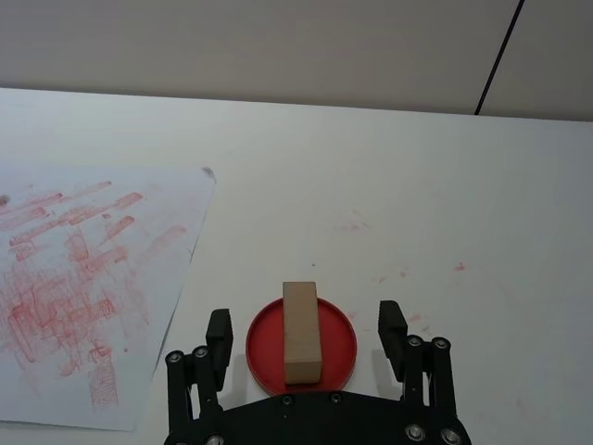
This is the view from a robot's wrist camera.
the stamp span:
5.5 centimeters
more distant of the stamp / the paper:
the paper
measured distance the paper at x=82, y=278 to the stamp at x=301, y=331:
16.2 centimeters
width of the stamp:
1.9 centimeters
